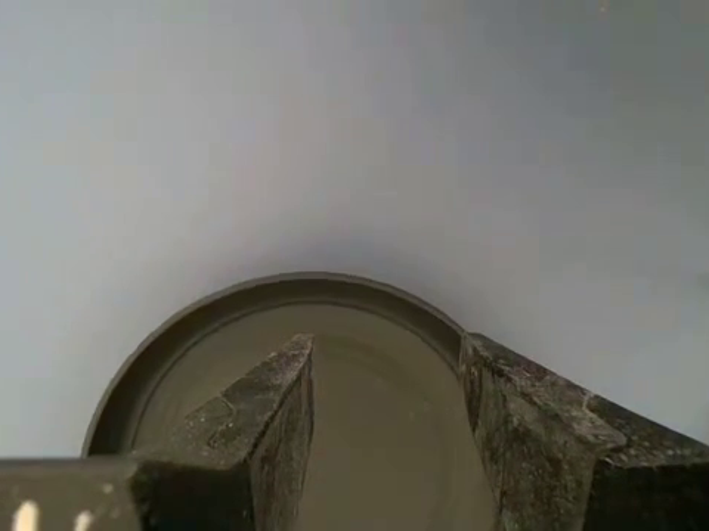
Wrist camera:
Does the spot at pixel x=600, y=376 sit beyond the 18 inches mark from the camera? Return a boolean. false
Tell me the distance from the viewpoint to the spot at pixel x=361, y=396. [inches] Answer in a sentence. The z-distance from the camera to the spot at pixel x=361, y=396 is 8.7 inches.
What distance is the spot at pixel x=356, y=413 from the camera at, in inches? Answer in a sentence. The spot at pixel x=356, y=413 appears at a camera distance of 8.7 inches.
Distance of the spot at pixel x=468, y=432 from the lens, in inches? Answer in a sentence. Relative to the camera, the spot at pixel x=468, y=432 sits at a depth of 8.8 inches.
Compute the depth of the spot at pixel x=374, y=413 in camera coordinates. [inches] Answer in a sentence. The spot at pixel x=374, y=413 has a depth from the camera of 8.8 inches.
How far is the spot at pixel x=374, y=413 away from the spot at pixel x=356, y=413, in inches? Answer in a sentence. Measured in 3D, the distance from the spot at pixel x=374, y=413 to the spot at pixel x=356, y=413 is 0.3 inches.
What's the distance from my viewpoint to the spot at pixel x=282, y=139, in inches? Answer in a sentence. The spot at pixel x=282, y=139 has a depth from the camera of 8.5 inches.
